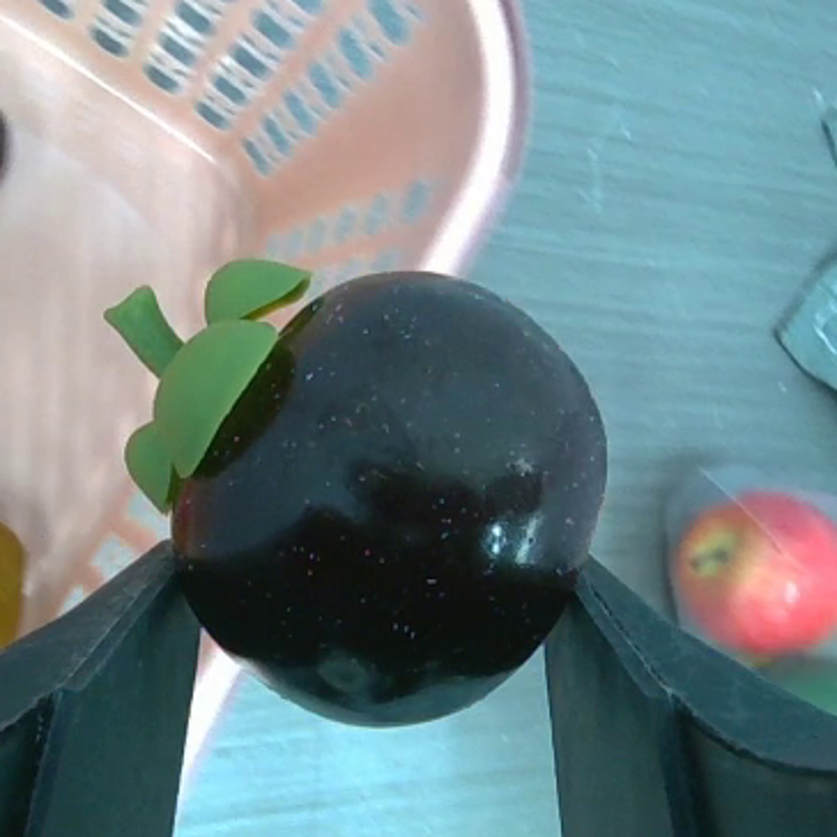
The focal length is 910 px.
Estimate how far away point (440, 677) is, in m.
0.121
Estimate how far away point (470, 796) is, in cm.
43.4
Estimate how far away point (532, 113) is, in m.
0.430
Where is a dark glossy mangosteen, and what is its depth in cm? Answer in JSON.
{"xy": [392, 490], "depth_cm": 11.2}
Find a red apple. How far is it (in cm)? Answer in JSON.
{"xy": [764, 571], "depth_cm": 41.6}
